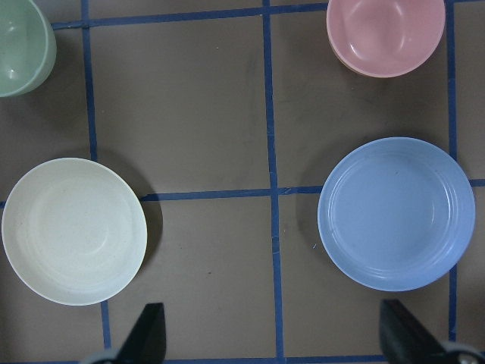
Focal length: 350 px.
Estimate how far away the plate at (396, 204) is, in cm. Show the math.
True size ≈ 20.1 cm
Edges: (396, 137), (396, 290)
Size in pixels = 290 - 137 = 153 px
Distance = focal length * true size / size in pixels = 350 * 20.1 / 153 = 46.0 cm
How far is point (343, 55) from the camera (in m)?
0.432
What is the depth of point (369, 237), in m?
0.477
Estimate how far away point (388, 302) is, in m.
0.140
